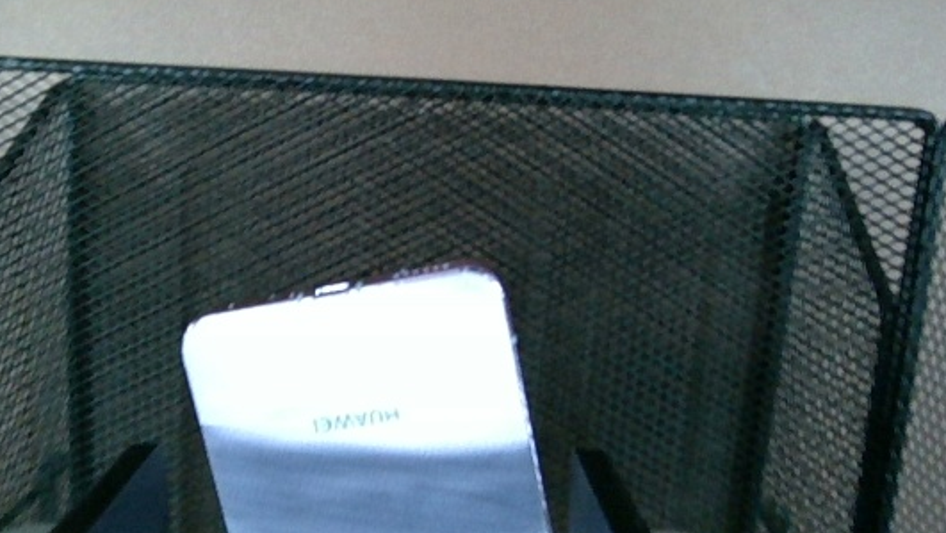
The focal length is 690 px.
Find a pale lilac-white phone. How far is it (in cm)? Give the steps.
Pixel: (351, 393)
Opposite edges: (220, 498), (533, 438)
Size in pixels = sqrt((533 - 220)^2 + (498 - 438)^2) = 319 px
Actual size ≈ 7.2 cm
Distance from the camera = focal length * actual size / size in pixels = 690 * 7.2 / 319 = 15.6 cm
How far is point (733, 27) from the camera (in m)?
0.218
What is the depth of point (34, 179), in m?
0.208
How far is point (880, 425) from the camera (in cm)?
16.9
